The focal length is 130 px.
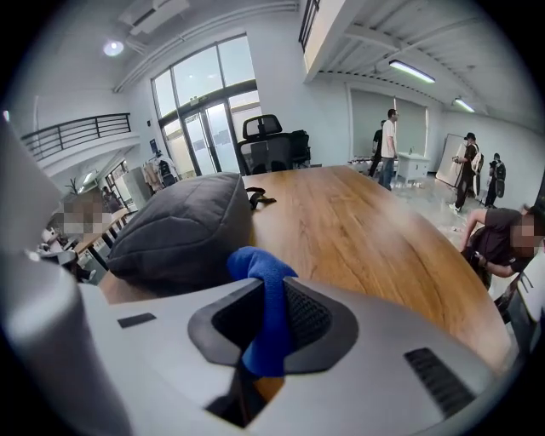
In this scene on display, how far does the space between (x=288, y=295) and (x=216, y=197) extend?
18.7 centimetres

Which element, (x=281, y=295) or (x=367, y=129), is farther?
(x=367, y=129)

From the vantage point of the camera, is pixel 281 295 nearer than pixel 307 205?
Yes

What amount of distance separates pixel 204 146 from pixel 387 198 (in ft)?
15.577

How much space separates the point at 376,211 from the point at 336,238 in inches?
6.81

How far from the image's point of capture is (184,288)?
0.176 metres

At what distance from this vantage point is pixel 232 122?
323.0 centimetres

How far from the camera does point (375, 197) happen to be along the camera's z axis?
0.362 metres

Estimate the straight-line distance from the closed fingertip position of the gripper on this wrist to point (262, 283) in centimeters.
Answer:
0.9

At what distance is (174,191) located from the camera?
219 mm

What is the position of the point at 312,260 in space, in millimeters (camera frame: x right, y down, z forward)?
(72, 83, 222)

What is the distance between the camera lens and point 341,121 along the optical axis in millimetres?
2674

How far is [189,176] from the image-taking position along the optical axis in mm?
4186

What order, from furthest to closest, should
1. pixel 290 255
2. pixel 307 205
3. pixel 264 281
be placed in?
pixel 307 205 → pixel 290 255 → pixel 264 281

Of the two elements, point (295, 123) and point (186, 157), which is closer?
point (295, 123)

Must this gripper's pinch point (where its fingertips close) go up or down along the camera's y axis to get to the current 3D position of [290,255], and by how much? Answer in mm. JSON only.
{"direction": "down", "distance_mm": 26}

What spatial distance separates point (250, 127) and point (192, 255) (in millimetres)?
1198

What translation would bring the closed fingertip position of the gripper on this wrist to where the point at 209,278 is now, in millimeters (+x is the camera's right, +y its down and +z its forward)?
(-91, 43, 66)

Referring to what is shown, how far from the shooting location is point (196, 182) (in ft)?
0.814

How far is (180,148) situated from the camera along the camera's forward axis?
3646 millimetres

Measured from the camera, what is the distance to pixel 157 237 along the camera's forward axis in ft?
0.478

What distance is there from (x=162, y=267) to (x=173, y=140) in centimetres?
545.3

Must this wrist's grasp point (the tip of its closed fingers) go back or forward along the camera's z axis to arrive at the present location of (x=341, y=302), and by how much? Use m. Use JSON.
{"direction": "back", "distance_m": 0.049}

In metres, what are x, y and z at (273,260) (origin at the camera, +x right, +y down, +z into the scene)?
(0.000, 0.042, 0.117)

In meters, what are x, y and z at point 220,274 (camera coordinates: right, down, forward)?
(-0.080, 0.092, 0.179)

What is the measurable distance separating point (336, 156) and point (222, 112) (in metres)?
3.573

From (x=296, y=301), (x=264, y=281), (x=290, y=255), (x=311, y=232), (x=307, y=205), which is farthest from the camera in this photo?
(x=307, y=205)
